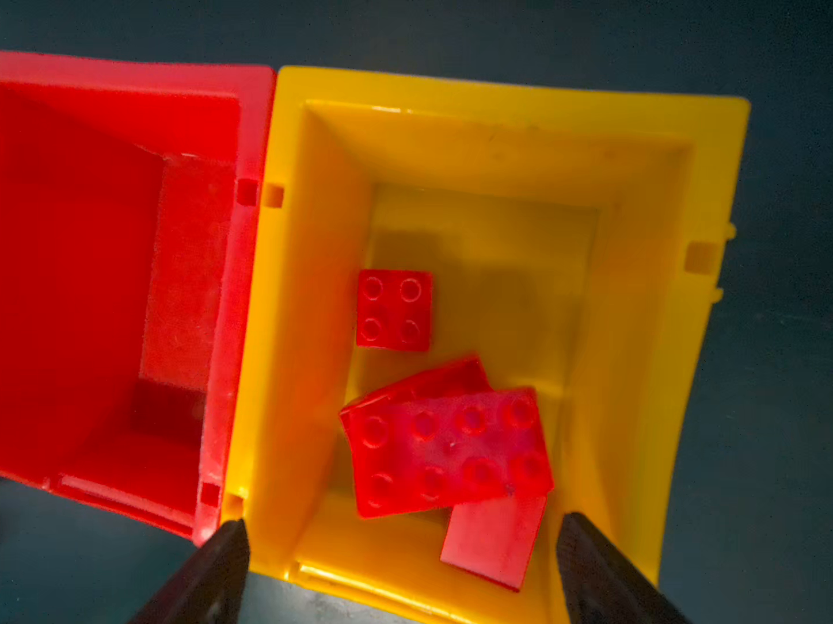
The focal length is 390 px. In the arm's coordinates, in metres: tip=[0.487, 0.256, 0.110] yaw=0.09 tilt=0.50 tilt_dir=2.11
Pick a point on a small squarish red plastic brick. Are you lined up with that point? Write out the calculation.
Small squarish red plastic brick: pixel (394, 293)
Going straight down, the gripper lands at: (424, 497)
Gap right in the image ≈ -0.017 m
Gap up in the image ≈ 0.066 m
Image right, in the arm's axes = (cos(yaw), sin(yaw)) = (cos(0.09), sin(0.09)) = (0.996, 0.090)
Image up, in the arm's axes = (-sin(yaw), cos(yaw)) = (-0.090, 0.996)
Move = gap right × image right + gap up × image up = -0.017 × (0.996, 0.090) + 0.066 × (-0.090, 0.996) = (-0.023, 0.064) m
Target = tip + move = (0.487, 0.256) + (-0.023, 0.064) = (0.464, 0.320) m
Length of the move = √((-0.023)² + 0.064²) = 0.068 m
Lined up (within 0.02 m)? 0.068 ≥ 0.02, so no
